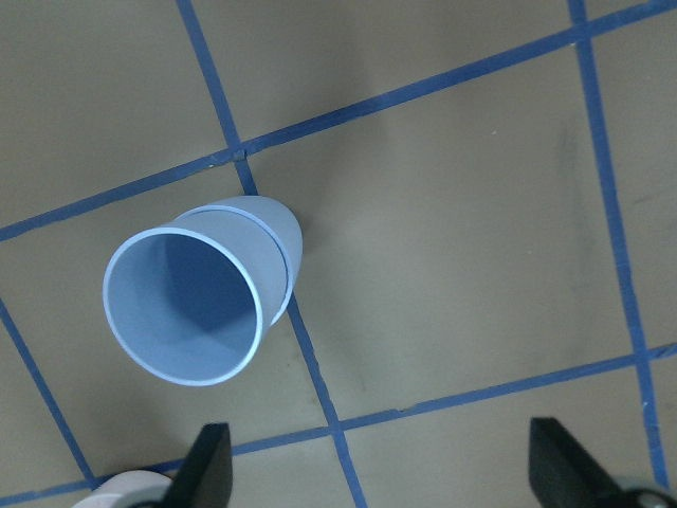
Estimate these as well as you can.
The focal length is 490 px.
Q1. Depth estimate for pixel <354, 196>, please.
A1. The depth of pixel <354, 196> is 358 millimeters.

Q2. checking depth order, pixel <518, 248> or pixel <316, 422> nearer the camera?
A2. Of pixel <518, 248> and pixel <316, 422>, the lower depth value goes to pixel <518, 248>.

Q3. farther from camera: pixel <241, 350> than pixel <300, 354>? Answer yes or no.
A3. no

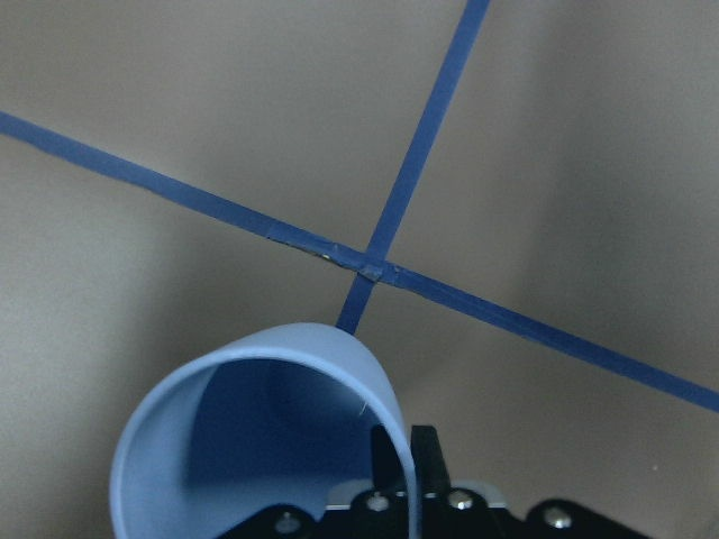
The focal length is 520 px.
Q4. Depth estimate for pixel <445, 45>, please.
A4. The depth of pixel <445, 45> is 250 millimeters.

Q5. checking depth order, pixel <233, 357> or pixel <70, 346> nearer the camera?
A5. Of pixel <233, 357> and pixel <70, 346>, the lower depth value goes to pixel <233, 357>.

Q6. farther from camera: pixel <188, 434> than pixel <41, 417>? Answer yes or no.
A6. no

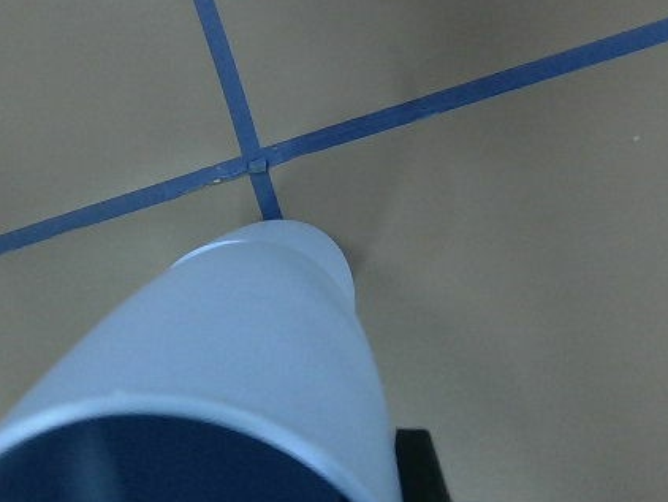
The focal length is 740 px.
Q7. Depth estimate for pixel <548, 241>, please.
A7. The depth of pixel <548, 241> is 355 millimeters.

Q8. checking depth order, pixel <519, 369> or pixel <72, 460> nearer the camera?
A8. Of pixel <519, 369> and pixel <72, 460>, the lower depth value goes to pixel <72, 460>.

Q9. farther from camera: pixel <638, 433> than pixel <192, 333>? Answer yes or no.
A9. yes

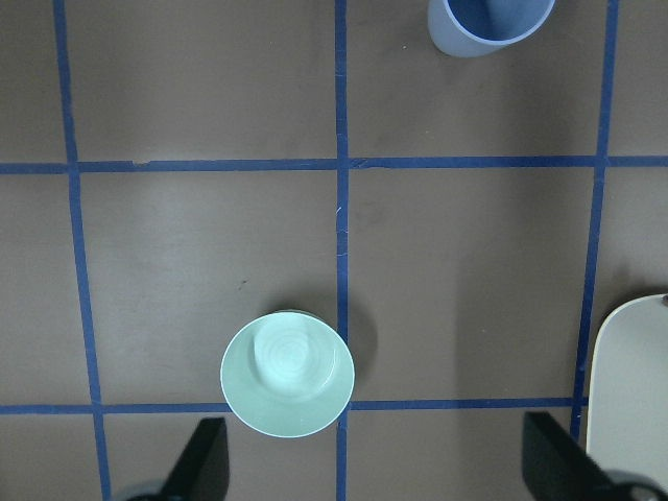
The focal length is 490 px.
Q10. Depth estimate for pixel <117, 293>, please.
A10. The depth of pixel <117, 293> is 462 millimeters.

